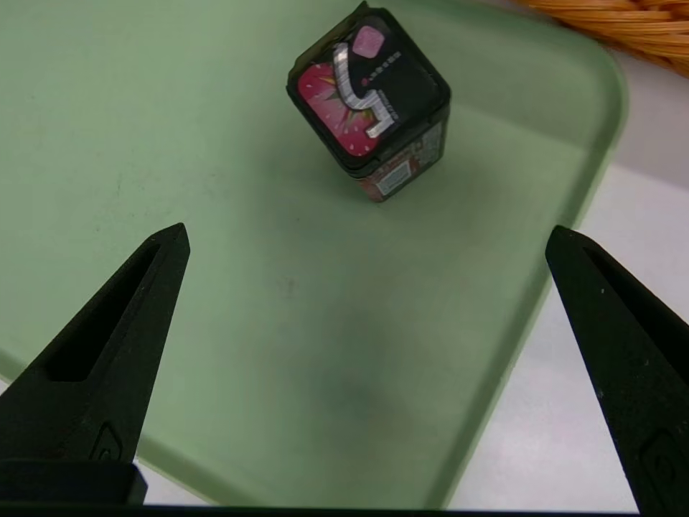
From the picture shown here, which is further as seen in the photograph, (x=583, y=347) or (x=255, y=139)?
(x=255, y=139)

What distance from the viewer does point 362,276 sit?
0.23m

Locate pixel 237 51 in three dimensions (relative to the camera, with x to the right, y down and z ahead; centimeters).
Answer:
(-5.6, -10.9, 24.2)

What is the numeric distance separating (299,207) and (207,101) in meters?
0.08

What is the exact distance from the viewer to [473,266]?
0.723ft

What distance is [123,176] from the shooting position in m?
0.25

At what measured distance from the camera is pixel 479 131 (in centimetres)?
22.1

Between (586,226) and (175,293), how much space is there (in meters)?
0.19

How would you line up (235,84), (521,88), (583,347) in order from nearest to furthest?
(583,347)
(521,88)
(235,84)

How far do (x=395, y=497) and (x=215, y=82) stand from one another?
0.750ft

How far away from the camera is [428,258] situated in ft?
0.73

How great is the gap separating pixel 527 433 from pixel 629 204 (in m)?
0.11

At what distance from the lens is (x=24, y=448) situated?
5.9 cm

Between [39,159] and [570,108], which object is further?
[39,159]

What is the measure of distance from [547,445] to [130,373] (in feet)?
0.65

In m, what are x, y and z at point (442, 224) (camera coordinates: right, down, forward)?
(0.046, -0.016, 0.223)

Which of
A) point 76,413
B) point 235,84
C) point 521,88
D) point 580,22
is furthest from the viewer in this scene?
point 235,84

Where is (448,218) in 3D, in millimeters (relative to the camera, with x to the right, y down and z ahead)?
(49, -19, 223)

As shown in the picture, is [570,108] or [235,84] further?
[235,84]

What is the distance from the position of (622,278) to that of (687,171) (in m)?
0.15

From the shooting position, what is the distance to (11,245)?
0.26 m

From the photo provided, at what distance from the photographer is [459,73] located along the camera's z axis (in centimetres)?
22.3

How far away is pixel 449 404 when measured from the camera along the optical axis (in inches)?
8.69
